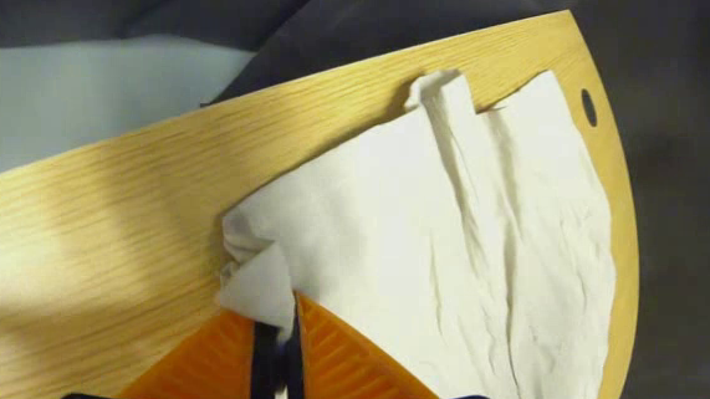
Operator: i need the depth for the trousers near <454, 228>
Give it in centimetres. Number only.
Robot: 23.0
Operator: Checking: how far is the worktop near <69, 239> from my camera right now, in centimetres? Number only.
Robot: 11.3
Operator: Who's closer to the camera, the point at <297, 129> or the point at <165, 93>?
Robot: point at <297, 129>
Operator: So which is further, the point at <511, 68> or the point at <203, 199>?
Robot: point at <511, 68>
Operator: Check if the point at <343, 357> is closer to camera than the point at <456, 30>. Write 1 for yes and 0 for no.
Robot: 1
